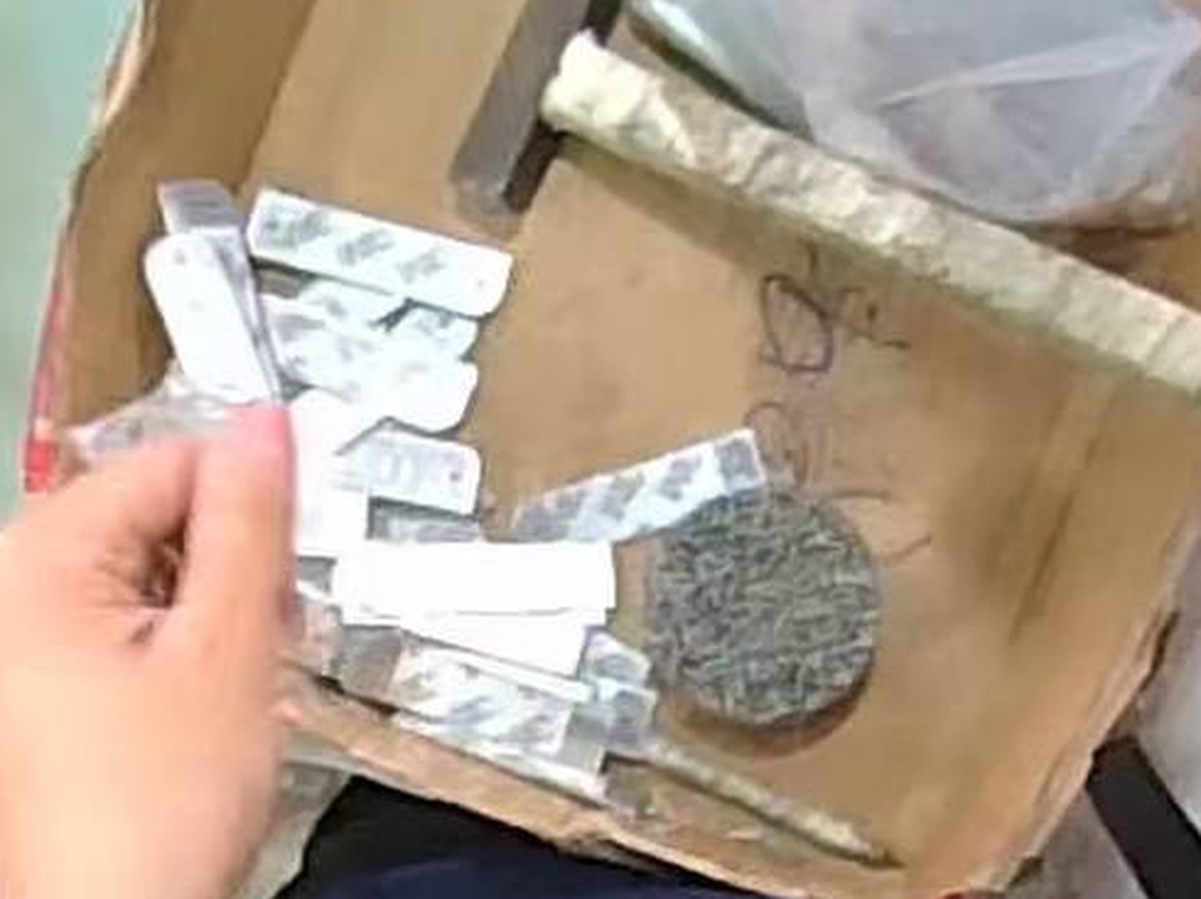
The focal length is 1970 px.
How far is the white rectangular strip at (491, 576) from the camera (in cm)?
50.0
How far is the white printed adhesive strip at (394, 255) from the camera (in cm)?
49.4
